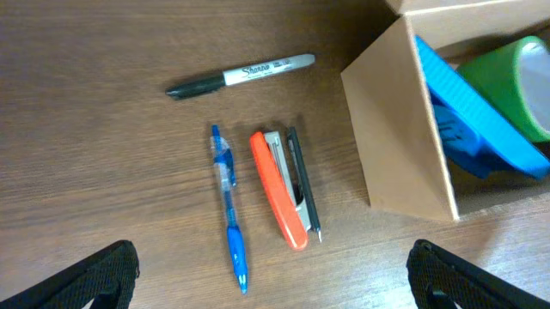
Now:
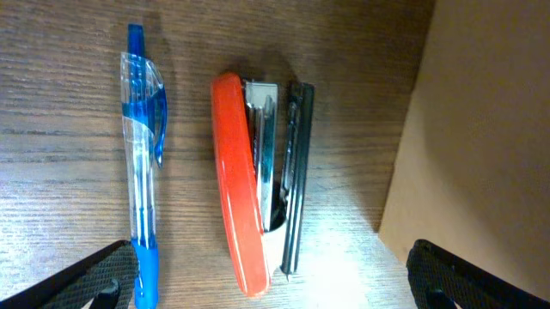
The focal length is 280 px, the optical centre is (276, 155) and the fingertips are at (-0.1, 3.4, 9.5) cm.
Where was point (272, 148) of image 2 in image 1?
[285, 163]
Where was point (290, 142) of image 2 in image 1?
[294, 159]
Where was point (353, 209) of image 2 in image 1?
[346, 193]
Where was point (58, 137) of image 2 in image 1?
[187, 183]
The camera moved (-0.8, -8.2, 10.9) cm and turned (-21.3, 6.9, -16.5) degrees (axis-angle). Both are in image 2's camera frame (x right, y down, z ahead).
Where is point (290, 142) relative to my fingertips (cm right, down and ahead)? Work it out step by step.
Match in image 1: (294, 159)
Lens distortion: small
Corrected for the turn = (294, 159) rotated by (21.3, -6.9, 16.5) degrees = (274, 52)
Parallax in y = 52 - 142 = -90 px
Pixels from centre = 52 - 155 = -103 px
Depth = (focal length × move down - pixels from centre × move ahead) / parallax = (280 × (-8.2) - (-103) × 10.9) / (-90) = (-2296 - (-1122.7)) / (-90) = -1173.3 / (-90) = 13.0 cm
Right of the camera = (x - centre x) × depth / focal length = (290 - 276) × 13.0 / 280 = 0.7 cm
Down from the camera = (y - centre y) × depth / focal length = (142 - 155) × 13.0 / 280 = -0.6 cm
Offset = (right, down, depth) - fingertips = (0.7, -0.6, 13.0) - (-0.1, 3.4, 9.5) = (0.8, -4.0, 3.5) cm
Would closing now pinch that exact spot? no
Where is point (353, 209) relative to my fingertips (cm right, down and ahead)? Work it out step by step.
Match in image 1: (346, 193)
Lens distortion: small
Corrected for the turn = (346, 193) rotated by (21.3, -6.9, 16.5) degrees = (313, 103)
Parallax in y = 103 - 209 = -106 px
Pixels from centre = 103 - 155 = -52 px
Depth = (focal length × move down - pixels from centre × move ahead) / parallax = (280 × (-8.2) - (-52) × 10.9) / (-106) = (-2296 - (-566.8)) / (-106) = -1729.2 / (-106) = 16.3 cm
Right of the camera = (x - centre x) × depth / focal length = (353 - 276) × 16.3 / 280 = 4.5 cm
Down from the camera = (y - centre y) × depth / focal length = (209 - 155) × 16.3 / 280 = 3.1 cm
Offset = (right, down, depth) - fingertips = (4.5, 3.1, 16.3) - (-0.1, 3.4, 9.5) = (4.6, -0.3, 6.8) cm
Would closing now pinch that exact spot? no
